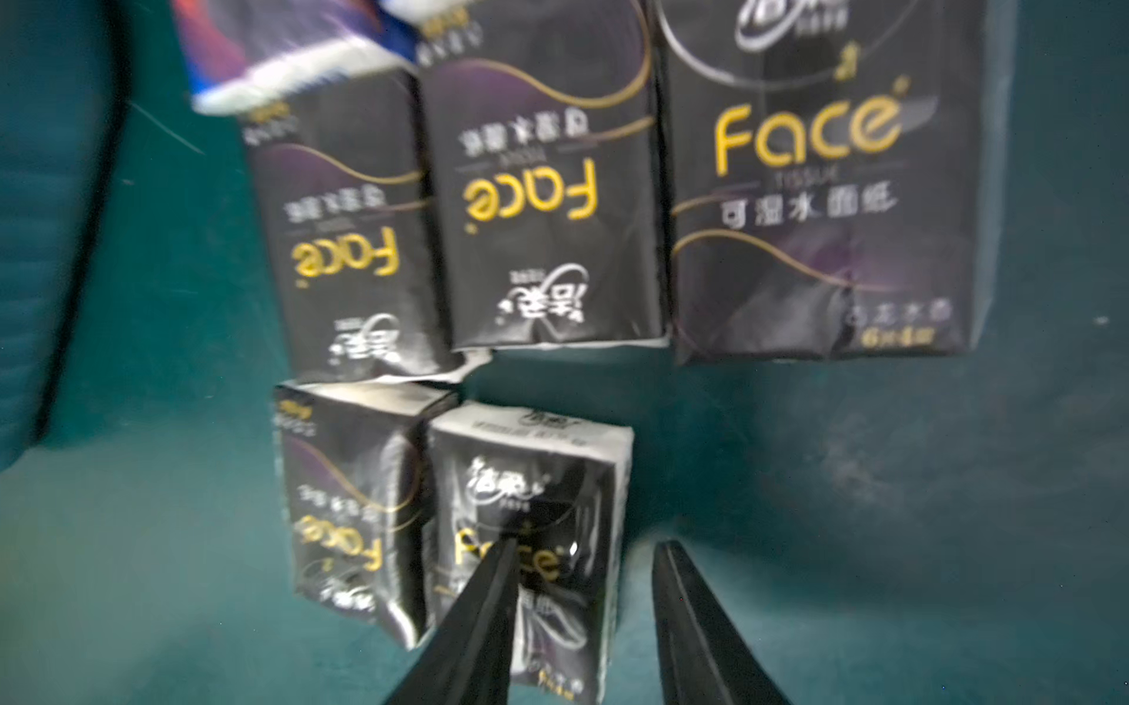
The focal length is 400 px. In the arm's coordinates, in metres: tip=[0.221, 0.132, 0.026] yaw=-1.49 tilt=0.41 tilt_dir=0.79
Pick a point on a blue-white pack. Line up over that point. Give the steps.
Blue-white pack: pixel (281, 56)
Where the gripper would land: (568, 574)
Offset right in the picture ~ -0.058 m
Offset up in the picture ~ 0.107 m
Picture right, in the arm's axes = (cos(yaw), sin(yaw)) = (cos(-1.49), sin(-1.49)) = (0.081, -0.997)
Picture up, in the arm's axes = (-sin(yaw), cos(yaw)) = (0.997, 0.081)
Move = offset right * picture right + offset up * picture up = -0.058 * (0.081, -0.997) + 0.107 * (0.997, 0.081) = (0.102, 0.066) m
Target = tip + move = (0.221, 0.132) + (0.102, 0.066) = (0.323, 0.198) m
Length of the move = sqrt(0.102**2 + 0.066**2) = 0.121 m
Lined up before the move (within 0.02 m)? 0.121 >= 0.02, so no
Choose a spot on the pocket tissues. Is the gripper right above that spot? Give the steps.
Pocket tissues: pixel (525, 201)
Where the gripper would land: (568, 574)
Offset right in the picture ~ -0.008 m
Offset up in the picture ~ 0.080 m
Picture right, in the arm's axes = (cos(yaw), sin(yaw)) = (cos(-1.49), sin(-1.49)) = (0.081, -0.997)
Picture up, in the arm's axes = (-sin(yaw), cos(yaw)) = (0.997, 0.081)
Move = offset right * picture right + offset up * picture up = -0.008 * (0.081, -0.997) + 0.080 * (0.997, 0.081) = (0.079, 0.014) m
Target = tip + move = (0.221, 0.132) + (0.079, 0.014) = (0.300, 0.146) m
Length of the move = sqrt(0.079**2 + 0.014**2) = 0.080 m
Lined up (within 0.02 m)? 0.080 >= 0.02, so no
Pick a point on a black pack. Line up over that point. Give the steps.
Black pack: pixel (819, 183)
Where the gripper would land: (568, 574)
Offset right in the picture ~ 0.044 m
Offset up in the picture ~ 0.080 m
Picture right, in the arm's axes = (cos(yaw), sin(yaw)) = (cos(-1.49), sin(-1.49)) = (0.081, -0.997)
Picture up, in the arm's axes = (-sin(yaw), cos(yaw)) = (0.997, 0.081)
Move = offset right * picture right + offset up * picture up = 0.044 * (0.081, -0.997) + 0.080 * (0.997, 0.081) = (0.083, -0.037) m
Target = tip + move = (0.221, 0.132) + (0.083, -0.037) = (0.304, 0.095) m
Length of the move = sqrt(0.083**2 + (-0.037)**2) = 0.091 m
Lined up before the move (within 0.02 m)? 0.091 >= 0.02, so no
